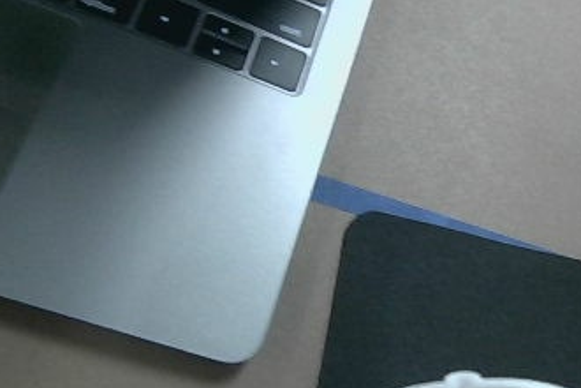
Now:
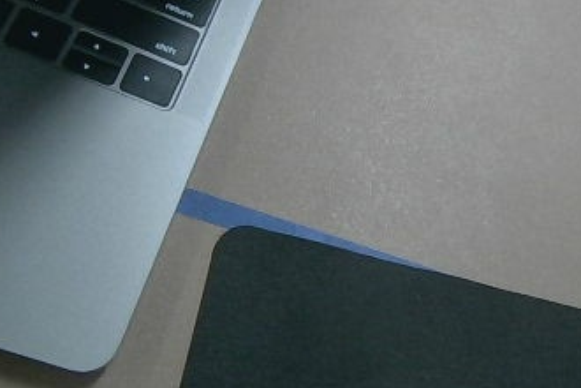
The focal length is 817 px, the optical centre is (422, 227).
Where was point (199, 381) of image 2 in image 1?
[338, 368]
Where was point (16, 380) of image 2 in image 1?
[169, 369]
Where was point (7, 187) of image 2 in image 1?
[150, 179]
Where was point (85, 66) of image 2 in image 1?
[214, 51]
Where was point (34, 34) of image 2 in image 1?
[163, 19]
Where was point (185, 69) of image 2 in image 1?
[310, 52]
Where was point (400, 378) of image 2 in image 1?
[525, 362]
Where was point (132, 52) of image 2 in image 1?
[259, 34]
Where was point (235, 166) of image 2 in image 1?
[359, 150]
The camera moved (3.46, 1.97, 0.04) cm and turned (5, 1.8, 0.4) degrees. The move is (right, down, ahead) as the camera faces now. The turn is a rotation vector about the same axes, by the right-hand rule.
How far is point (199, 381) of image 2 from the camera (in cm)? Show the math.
Match in image 1: (338, 368)
Lens distortion: small
With the camera's turn undone = (338, 368) rotated by (-5, -1.8, -0.4) degrees = (311, 444)
Disparity in x = 311 - 199 = 112 px
Pixels from centre = 311 - 422 = -111 px
Depth = (focal length * move right - pixels from centre * move ahead) / disparity = (817 * 3.46 - (-111) * 0.04) / 112 = (2826.82 - (-4.44)) / 112 = 2831.26 / 112 = 25.3 cm
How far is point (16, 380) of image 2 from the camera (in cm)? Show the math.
Match in image 1: (169, 369)
Lens distortion: small
With the camera's turn undone = (169, 369) rotated by (-5, -1.8, -0.4) degrees = (137, 448)
Disparity in x = 137 - 16 = 121 px
Pixels from centre = 137 - 422 = -285 px
Depth = (focal length * move right - pixels from centre * move ahead) / disparity = (817 * 3.46 - (-285) * 0.04) / 121 = (2826.82 - (-11.4)) / 121 = 2838.22 / 121 = 23.5 cm
